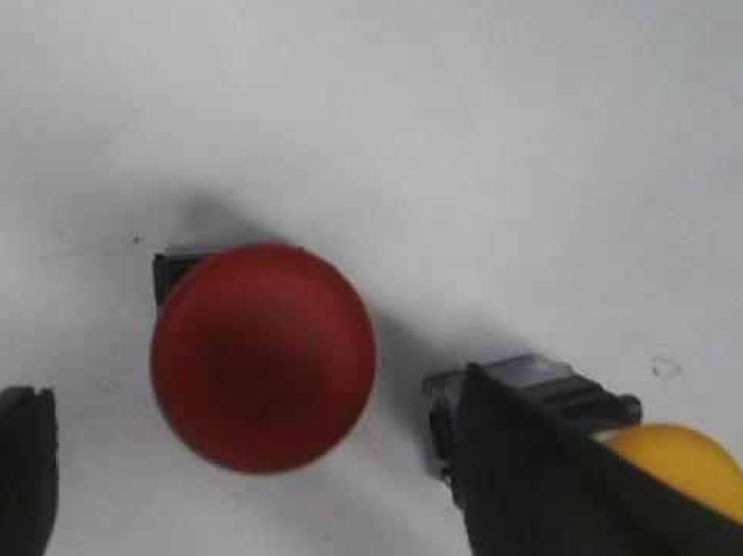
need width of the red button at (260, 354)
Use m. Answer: 0.038 m
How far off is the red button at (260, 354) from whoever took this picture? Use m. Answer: Estimated at 0.127 m.
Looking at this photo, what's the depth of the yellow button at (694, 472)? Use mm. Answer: 138 mm, roughly.
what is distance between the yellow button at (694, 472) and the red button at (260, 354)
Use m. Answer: Just about 0.082 m.
